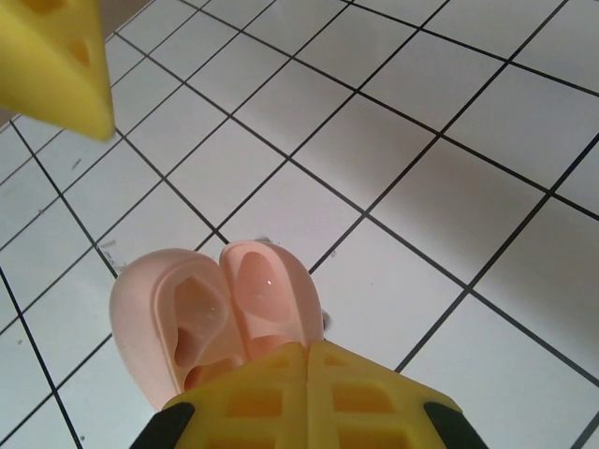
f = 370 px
Looking through the camera, pixel (418, 150) is about 32.8cm away.
The distance between the lens and pixel (96, 429) is 30.0cm.
In camera coordinates, pixel (339, 69) has a depth of 39.6cm.
The range from the camera to pixel (92, 343) is 33.6cm.
